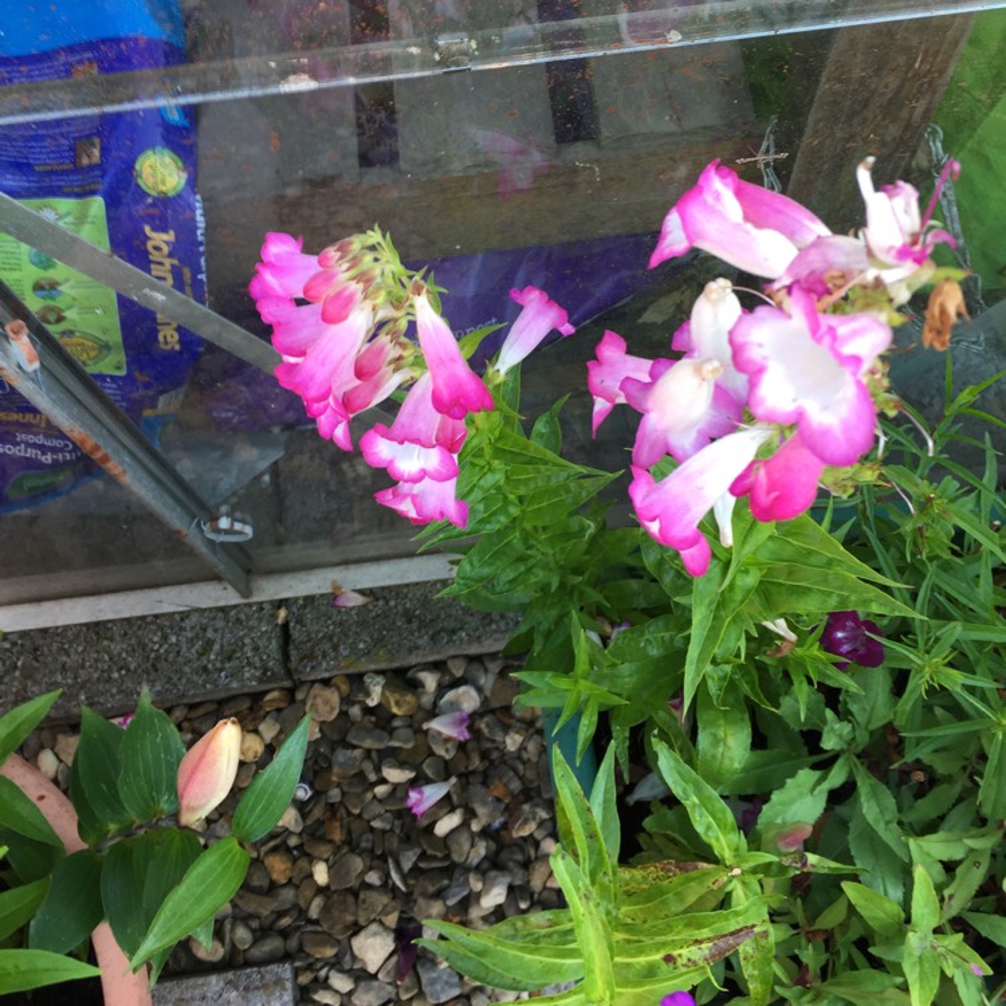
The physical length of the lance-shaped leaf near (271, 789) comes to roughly 8 cm.
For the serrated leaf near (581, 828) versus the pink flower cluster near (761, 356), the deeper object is the serrated leaf.
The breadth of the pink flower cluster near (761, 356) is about 11 cm.
